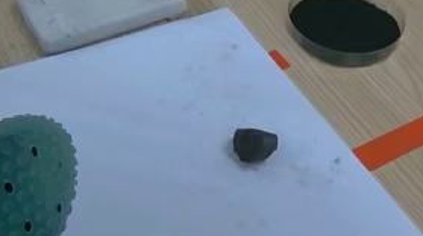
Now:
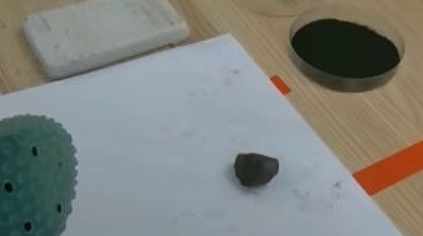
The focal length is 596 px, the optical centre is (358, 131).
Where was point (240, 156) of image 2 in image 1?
[238, 131]
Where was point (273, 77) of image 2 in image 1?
[272, 52]
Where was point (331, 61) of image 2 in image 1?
[330, 35]
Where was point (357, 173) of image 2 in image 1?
[356, 148]
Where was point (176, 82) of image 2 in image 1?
[174, 57]
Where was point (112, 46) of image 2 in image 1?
[108, 20]
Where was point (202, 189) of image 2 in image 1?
[200, 165]
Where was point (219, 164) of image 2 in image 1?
[217, 139]
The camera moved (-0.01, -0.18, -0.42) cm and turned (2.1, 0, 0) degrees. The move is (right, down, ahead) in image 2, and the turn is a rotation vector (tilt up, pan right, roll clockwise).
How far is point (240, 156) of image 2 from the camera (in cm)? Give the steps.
Match in image 1: (238, 131)
Lens distortion: small
With the camera's turn undone = (238, 131) rotated by (-2.1, 0, 0) degrees = (238, 153)
Disparity in y = 153 - 156 = -3 px, too small to triangulate
Depth by eye: about 35.9 cm
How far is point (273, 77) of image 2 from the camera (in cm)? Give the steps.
Match in image 1: (272, 52)
Lens distortion: small
With the camera's turn undone = (272, 52) rotated by (-2.1, 0, 0) degrees = (272, 74)
Disparity in y = 74 - 77 = -3 px, too small to triangulate
Depth by eye: about 42.9 cm
